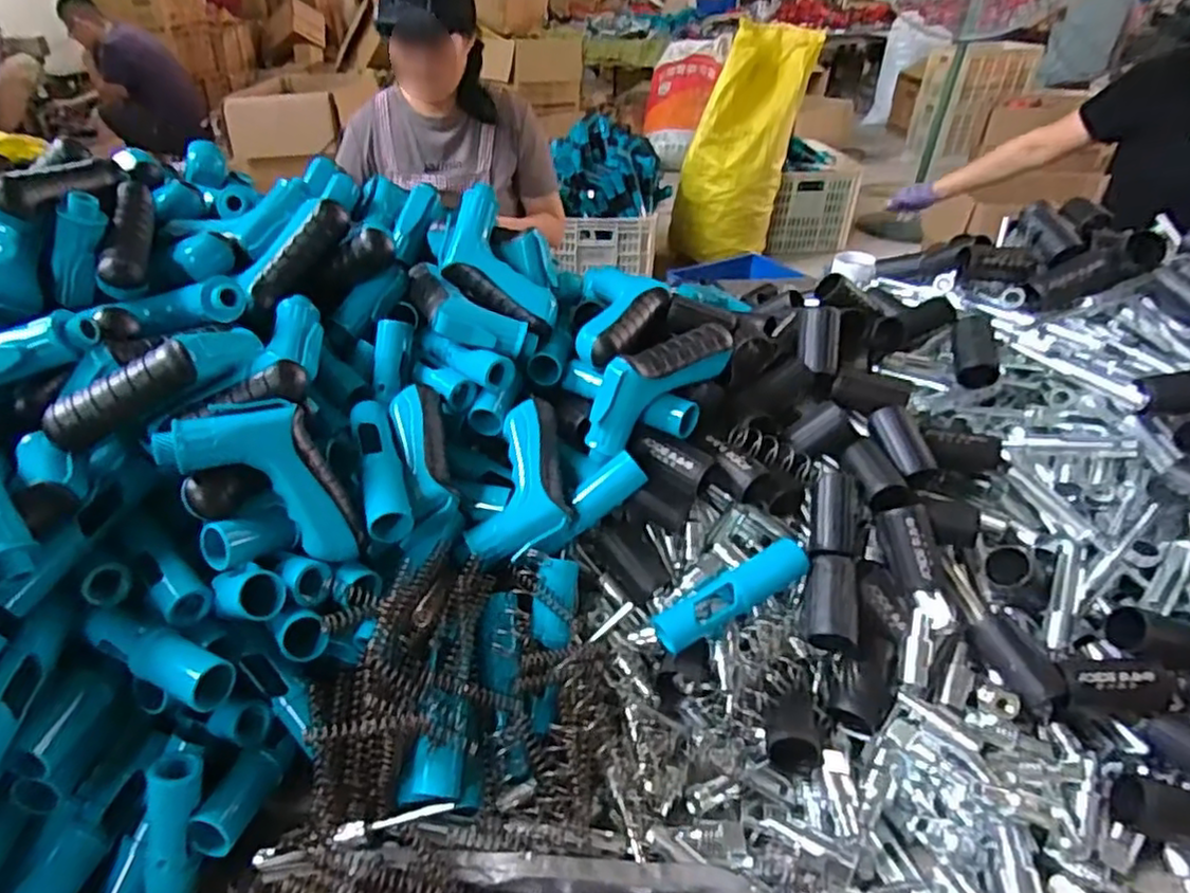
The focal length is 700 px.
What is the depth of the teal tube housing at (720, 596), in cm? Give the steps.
Edges: (657, 640), (803, 550)
Actual size ~ 12.7 cm
Apparent size = sqrt((803 - 657)**2 + (640 - 550)**2) = 172 px
Distance = focal length * actual size / apparent size = 700 * 12.7 / 172 = 51.7 cm
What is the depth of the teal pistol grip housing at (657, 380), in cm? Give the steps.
Edges: (585, 442), (727, 329)
Actual size ~ 14.1 cm
Apparent size = sqrt((727 - 585)**2 + (442 - 329)**2) = 181 px
Distance = focal length * actual size / apparent size = 700 * 14.1 / 181 = 54.5 cm
